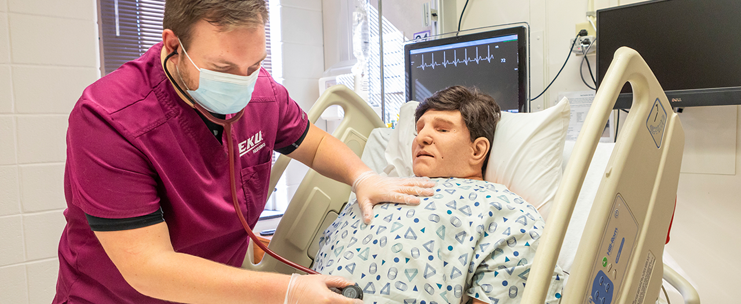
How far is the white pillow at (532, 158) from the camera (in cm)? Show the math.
Endpoints: (567, 99), (539, 212)
Real size: about 37.3 cm
Size in the image = sqrt((567 - 539)^2 + (212 - 99)^2) = 116 px
Focal length: about 450 px
Distance from the camera = focal length * real size / size in the image = 450 * 37.3 / 116 = 144.7 cm
